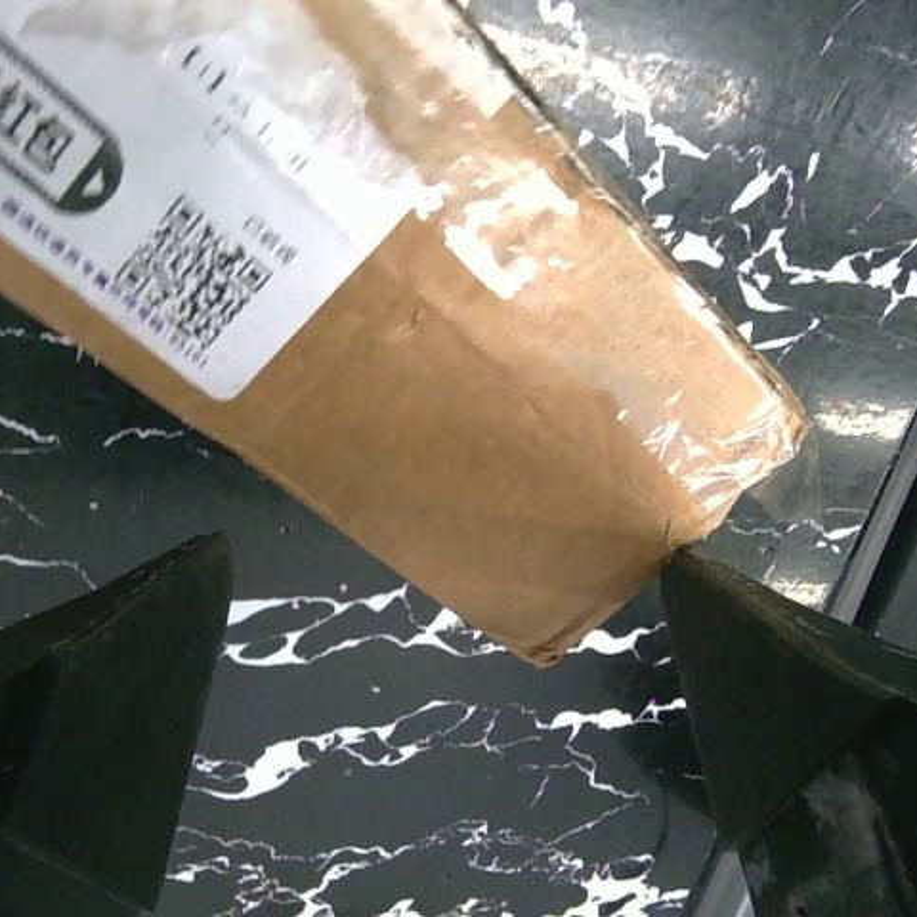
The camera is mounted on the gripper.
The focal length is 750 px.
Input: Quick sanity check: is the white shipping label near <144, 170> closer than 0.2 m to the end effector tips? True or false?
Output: true
